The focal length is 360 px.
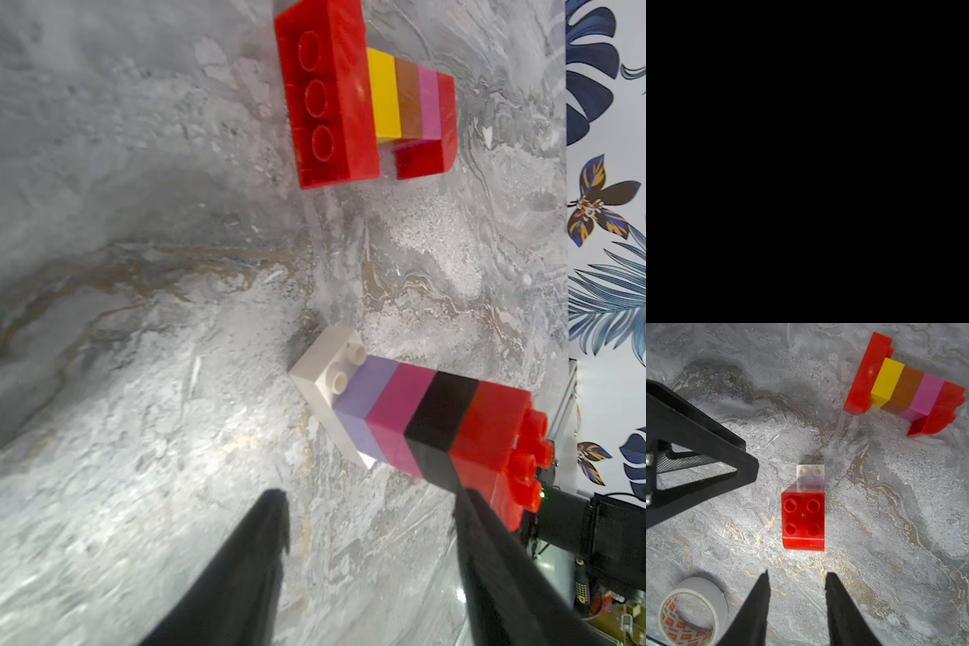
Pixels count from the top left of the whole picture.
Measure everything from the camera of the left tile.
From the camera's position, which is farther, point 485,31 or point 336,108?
point 485,31

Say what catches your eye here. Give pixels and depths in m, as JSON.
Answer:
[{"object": "marble table", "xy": [89, 334], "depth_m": 0.117}]

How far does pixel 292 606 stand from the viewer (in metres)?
0.186

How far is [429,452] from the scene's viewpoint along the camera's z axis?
0.129 meters

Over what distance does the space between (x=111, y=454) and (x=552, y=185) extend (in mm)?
518

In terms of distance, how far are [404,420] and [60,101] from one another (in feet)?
0.463

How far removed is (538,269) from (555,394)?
0.226 meters

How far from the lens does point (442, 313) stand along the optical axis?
10.22 inches

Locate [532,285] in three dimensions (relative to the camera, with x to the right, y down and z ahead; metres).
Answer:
(0.253, -0.043, 0.404)

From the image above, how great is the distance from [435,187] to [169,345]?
0.626 feet

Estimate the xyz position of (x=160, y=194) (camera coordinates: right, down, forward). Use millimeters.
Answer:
(-52, -39, 125)

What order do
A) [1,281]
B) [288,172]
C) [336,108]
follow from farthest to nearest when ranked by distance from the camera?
[288,172]
[336,108]
[1,281]

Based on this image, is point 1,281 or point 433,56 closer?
point 1,281

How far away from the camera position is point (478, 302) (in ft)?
0.996

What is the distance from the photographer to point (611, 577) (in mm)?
369

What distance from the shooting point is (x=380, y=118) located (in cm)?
14.7

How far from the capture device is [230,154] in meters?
0.139

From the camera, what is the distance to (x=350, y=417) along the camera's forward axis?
6.12 inches
